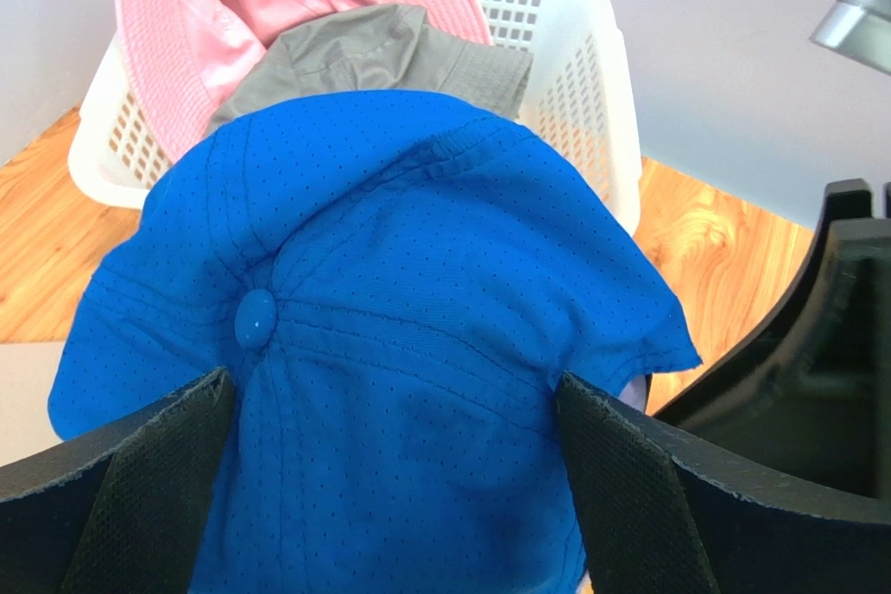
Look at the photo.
> Nudge the pink hat near (x=193, y=41) a little rightward in the picture: are the blue cap near (x=377, y=257) and the pink hat near (x=193, y=41) then further apart or closer together?
Closer together
> If a cord tied at the lens exactly reached the pink hat near (x=193, y=41), would it be too short for the blue cap near (x=377, y=257)?
No
> If the photo were cut vertically halfway between the blue cap near (x=377, y=257) and the pink hat near (x=193, y=41), would the pink hat near (x=193, y=41) be on the left or right piece?
Left
> In a re-render with exponential distance fog, which would show stronger contrast, the pink hat near (x=193, y=41) or the blue cap near (x=377, y=257)?
The blue cap
